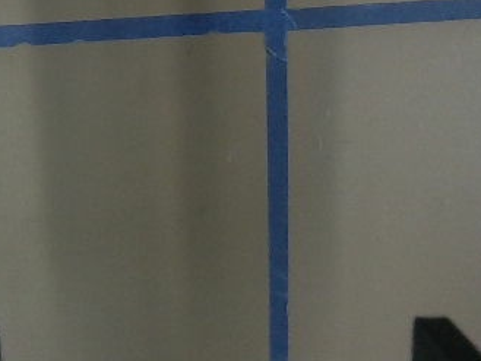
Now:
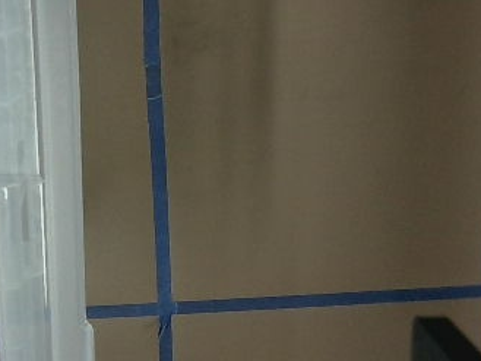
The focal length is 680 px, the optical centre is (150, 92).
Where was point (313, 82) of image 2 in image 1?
[1, 200]
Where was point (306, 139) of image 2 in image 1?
[1, 272]
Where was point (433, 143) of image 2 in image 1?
[172, 276]
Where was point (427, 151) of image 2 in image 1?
[165, 285]
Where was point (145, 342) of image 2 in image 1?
out of view
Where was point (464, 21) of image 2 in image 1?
[197, 119]
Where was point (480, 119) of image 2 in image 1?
[232, 244]
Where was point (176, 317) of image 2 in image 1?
out of view
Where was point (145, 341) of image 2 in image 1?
out of view
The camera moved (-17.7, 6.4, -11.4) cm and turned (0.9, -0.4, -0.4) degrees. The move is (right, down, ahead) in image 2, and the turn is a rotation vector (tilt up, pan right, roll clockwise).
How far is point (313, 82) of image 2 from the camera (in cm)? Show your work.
Match in image 1: (1, 200)
Lens distortion: small
Corrected for the turn = (1, 200) rotated by (-0.9, 0.4, 0.4) degrees = (5, 210)
Parallax in x = 5 − 313 = -308 px
Pixels from centre = 5 − 150 = -145 px
Depth = (focal length × move right − pixels from centre × move ahead) / parallax = (680 × (-17.7) − (-145) × (-11.4)) / (-308) = (-12036 − 1653) / (-308) = -13689 / (-308) = 44.4 cm
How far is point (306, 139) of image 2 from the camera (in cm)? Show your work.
Match in image 1: (1, 272)
Lens distortion: small
Corrected for the turn = (1, 272) rotated by (-0.9, 0.4, 0.4) degrees = (4, 282)
Parallax in x = 4 − 306 = -302 px
Pixels from centre = 4 − 150 = -146 px
Depth = (focal length × move right − pixels from centre × move ahead) / parallax = (680 × (-17.7) − (-146) × (-11.4)) / (-302) = (-12036 − 1664.4) / (-302) = -13700.4 / (-302) = 45.4 cm
